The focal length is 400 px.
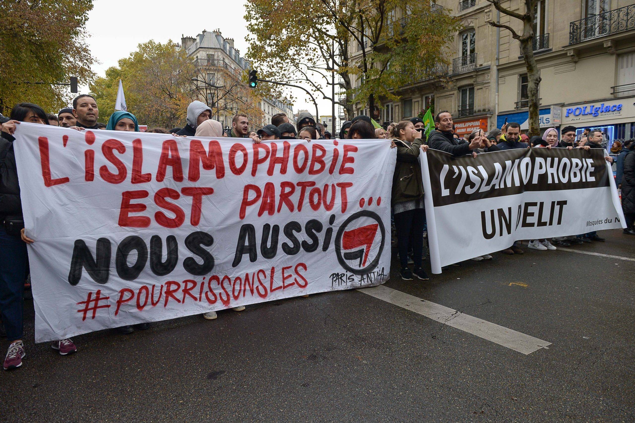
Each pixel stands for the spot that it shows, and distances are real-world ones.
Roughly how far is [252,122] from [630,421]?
104 ft

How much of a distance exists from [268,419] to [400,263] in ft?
10.6

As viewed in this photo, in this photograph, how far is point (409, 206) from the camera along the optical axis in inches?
182

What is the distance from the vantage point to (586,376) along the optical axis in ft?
8.23

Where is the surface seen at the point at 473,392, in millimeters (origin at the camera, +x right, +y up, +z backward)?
(922, -1074, -2355)

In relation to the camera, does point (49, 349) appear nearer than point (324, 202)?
Yes

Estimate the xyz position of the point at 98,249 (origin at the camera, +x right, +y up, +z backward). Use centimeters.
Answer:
(-176, -30, -320)

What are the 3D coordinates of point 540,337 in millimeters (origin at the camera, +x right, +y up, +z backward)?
(1725, -972, -3070)

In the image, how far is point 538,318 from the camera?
3449mm

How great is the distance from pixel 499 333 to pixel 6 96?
18296 mm

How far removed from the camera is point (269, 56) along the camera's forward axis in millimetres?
18266

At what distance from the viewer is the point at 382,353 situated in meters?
2.86

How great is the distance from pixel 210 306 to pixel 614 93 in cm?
2162

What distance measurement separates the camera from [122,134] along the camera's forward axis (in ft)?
11.3

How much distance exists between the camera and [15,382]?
8.51 feet

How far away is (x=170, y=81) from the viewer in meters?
31.3

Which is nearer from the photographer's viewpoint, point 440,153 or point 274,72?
point 440,153

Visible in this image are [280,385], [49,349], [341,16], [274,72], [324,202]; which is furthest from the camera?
[274,72]

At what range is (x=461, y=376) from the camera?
8.30ft

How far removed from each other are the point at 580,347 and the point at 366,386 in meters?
1.68

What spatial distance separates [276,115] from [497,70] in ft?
68.8

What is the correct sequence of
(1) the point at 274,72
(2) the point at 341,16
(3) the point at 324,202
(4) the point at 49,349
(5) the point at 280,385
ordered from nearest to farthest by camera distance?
(5) the point at 280,385
(4) the point at 49,349
(3) the point at 324,202
(2) the point at 341,16
(1) the point at 274,72

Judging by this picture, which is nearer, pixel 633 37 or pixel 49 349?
pixel 49 349
